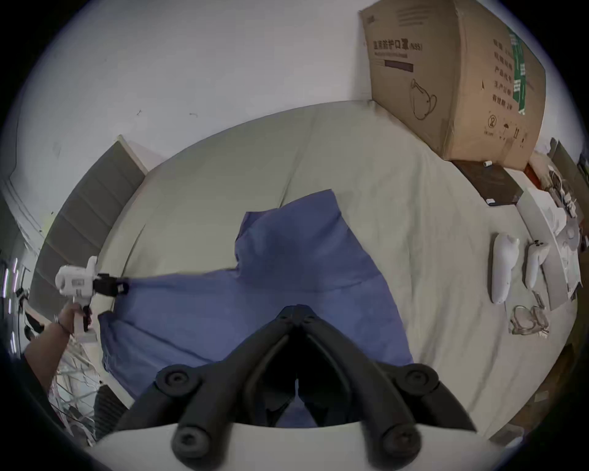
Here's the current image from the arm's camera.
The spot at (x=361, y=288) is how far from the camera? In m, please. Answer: approx. 0.205 m
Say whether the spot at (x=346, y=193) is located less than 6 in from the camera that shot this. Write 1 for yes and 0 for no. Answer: 0
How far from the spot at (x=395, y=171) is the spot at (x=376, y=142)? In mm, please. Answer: approx. 137 mm
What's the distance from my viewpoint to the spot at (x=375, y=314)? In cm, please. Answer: approx. 18.3 cm
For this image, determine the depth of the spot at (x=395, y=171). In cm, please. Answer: approx. 31.0 cm
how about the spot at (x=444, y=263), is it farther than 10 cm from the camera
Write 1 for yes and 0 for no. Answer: 1
